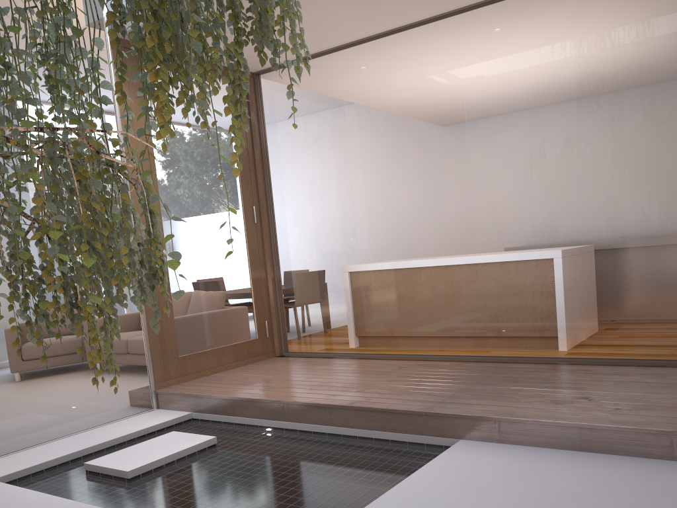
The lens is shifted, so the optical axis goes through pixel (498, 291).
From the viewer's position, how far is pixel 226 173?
4.55m

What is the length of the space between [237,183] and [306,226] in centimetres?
67

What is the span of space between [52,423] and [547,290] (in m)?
3.20

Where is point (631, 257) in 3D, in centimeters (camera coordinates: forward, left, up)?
(348, -85, 21)

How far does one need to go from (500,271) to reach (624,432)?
5.68 ft

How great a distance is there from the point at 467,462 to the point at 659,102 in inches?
91.1

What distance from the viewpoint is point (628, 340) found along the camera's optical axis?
3549mm

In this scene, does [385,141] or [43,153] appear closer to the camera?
[43,153]

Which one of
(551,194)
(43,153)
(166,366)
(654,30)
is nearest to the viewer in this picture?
(43,153)

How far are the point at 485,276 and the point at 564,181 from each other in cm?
87

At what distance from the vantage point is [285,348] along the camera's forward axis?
4960 millimetres

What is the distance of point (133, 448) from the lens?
3156mm

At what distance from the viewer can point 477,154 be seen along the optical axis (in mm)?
3885

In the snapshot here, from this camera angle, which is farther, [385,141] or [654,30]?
[385,141]

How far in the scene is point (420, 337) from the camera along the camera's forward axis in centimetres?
428

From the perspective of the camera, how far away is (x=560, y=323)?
12.3ft

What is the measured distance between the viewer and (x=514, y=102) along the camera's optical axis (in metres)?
3.72

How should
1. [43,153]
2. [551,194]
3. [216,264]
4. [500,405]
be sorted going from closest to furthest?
[43,153] → [500,405] → [551,194] → [216,264]

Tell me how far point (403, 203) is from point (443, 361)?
1244mm

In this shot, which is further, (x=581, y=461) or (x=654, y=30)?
(x=654, y=30)

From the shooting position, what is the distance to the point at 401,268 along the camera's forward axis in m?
4.29

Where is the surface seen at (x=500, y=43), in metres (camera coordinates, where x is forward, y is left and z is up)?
(3.71, -0.01, 1.66)

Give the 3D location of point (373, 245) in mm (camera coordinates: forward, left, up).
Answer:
(4388, 968, 362)
